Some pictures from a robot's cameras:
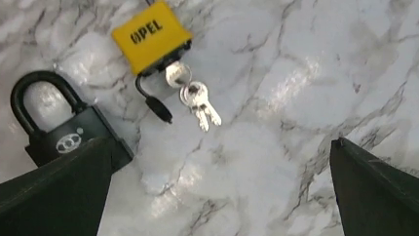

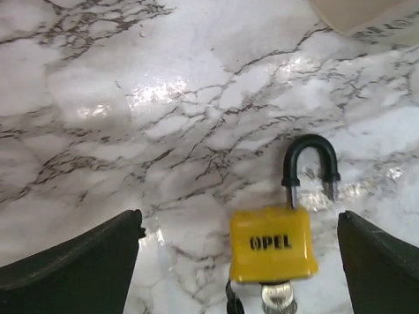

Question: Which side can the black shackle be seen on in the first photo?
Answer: Left.

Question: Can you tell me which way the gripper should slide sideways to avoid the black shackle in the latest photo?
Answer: Left.

